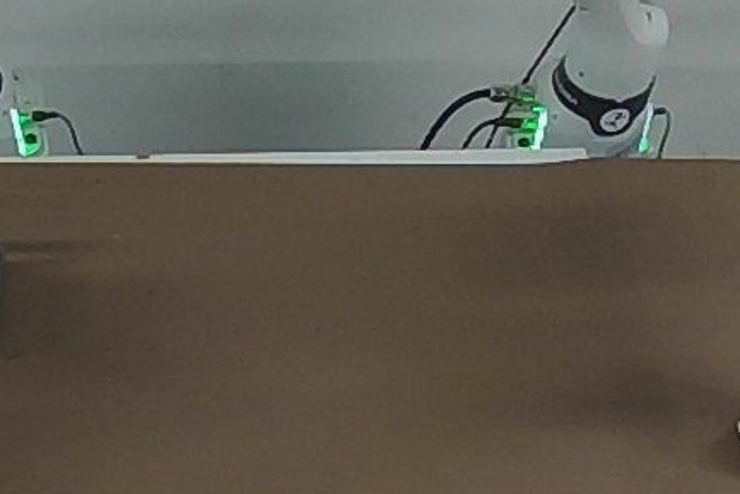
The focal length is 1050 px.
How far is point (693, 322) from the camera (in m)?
1.11
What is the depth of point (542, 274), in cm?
115.9
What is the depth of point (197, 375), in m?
1.07
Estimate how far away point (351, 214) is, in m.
1.21
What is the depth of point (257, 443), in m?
1.02
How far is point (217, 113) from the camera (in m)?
1.99
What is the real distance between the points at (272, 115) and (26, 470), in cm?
118.0
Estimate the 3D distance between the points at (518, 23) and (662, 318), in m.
0.92
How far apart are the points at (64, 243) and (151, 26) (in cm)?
79.3
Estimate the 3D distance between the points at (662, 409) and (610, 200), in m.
0.28
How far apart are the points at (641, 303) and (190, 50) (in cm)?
103.9
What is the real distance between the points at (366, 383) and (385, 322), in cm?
8.0
